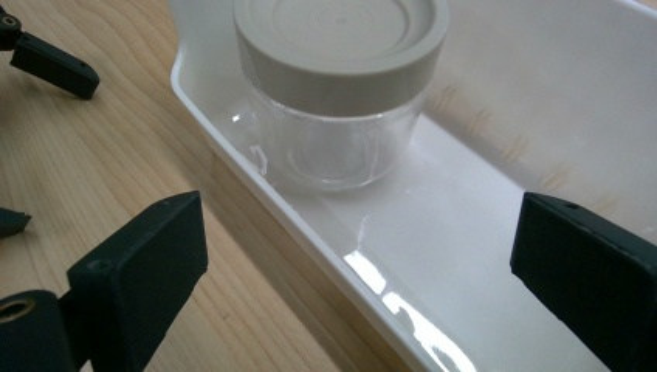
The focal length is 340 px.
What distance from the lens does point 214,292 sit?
0.157m

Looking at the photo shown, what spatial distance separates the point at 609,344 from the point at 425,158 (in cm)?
13.9

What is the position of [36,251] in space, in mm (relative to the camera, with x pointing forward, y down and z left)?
(165, 33, 144)

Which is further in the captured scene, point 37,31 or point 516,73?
point 37,31

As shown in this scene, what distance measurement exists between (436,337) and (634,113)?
0.130 meters

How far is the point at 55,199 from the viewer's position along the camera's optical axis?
0.180 meters

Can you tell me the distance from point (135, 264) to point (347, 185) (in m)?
0.126

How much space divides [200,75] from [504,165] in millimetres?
175

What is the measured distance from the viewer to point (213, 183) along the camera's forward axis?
188 millimetres

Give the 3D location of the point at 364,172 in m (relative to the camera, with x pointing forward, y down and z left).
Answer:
(0.172, -0.007, -0.019)

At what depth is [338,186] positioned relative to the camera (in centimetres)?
17.7

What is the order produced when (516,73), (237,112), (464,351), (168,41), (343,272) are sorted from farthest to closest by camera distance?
(168,41) → (237,112) → (516,73) → (464,351) → (343,272)

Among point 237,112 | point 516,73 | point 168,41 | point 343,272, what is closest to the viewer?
point 343,272

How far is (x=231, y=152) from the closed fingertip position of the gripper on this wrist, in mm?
56

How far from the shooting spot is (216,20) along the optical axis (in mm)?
164

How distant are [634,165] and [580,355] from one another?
89 millimetres

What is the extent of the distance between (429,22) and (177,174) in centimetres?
15.0

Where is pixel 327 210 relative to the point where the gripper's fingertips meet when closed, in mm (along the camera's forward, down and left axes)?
(66, 6, 9)

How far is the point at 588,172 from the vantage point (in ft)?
0.551

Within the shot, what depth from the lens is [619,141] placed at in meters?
0.153

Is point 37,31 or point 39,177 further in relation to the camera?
point 37,31

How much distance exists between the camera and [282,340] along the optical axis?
148mm

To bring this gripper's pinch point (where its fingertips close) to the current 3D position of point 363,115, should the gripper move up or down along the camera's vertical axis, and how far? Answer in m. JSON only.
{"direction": "up", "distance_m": 0.031}

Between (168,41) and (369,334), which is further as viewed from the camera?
(168,41)

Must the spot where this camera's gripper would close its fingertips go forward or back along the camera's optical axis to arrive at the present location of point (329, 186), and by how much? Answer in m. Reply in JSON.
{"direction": "forward", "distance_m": 0.064}

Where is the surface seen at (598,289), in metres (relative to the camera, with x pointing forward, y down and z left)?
(0.068, 0.021, -0.055)

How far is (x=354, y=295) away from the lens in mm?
123
